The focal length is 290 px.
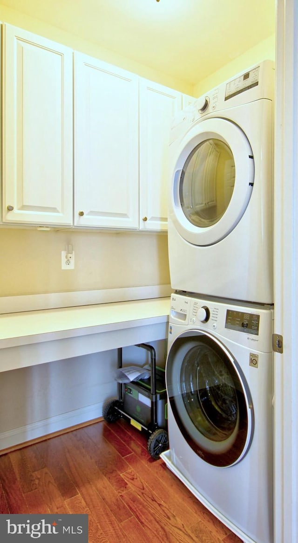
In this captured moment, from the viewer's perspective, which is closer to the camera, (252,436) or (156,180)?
(252,436)

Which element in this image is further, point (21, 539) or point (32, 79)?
point (32, 79)

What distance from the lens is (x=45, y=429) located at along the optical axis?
1818 mm

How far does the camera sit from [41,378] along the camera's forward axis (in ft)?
5.92

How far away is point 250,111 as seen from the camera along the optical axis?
1061 millimetres

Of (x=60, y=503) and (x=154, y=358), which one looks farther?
(x=154, y=358)

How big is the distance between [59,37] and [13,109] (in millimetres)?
804

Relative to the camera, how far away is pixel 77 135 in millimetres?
1551

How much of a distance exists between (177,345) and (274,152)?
3.01 ft

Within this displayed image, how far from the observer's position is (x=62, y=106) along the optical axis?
1.50 meters

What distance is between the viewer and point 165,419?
1.79m

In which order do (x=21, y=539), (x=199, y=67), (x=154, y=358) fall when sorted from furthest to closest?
(x=199, y=67), (x=154, y=358), (x=21, y=539)

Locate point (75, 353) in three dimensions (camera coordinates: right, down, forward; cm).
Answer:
(-35, 38, 137)

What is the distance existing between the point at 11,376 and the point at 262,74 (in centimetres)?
192

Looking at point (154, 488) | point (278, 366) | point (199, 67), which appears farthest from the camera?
point (199, 67)

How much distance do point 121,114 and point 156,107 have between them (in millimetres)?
279

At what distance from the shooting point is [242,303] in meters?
1.14

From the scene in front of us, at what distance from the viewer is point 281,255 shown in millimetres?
919

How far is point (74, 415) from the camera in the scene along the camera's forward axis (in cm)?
192

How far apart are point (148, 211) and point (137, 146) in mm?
397

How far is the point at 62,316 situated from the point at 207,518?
114cm

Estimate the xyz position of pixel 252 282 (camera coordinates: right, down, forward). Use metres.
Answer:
(0.38, 0.04, 1.07)

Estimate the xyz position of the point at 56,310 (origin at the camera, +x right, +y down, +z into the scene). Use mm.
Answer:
(-557, 235, 1739)
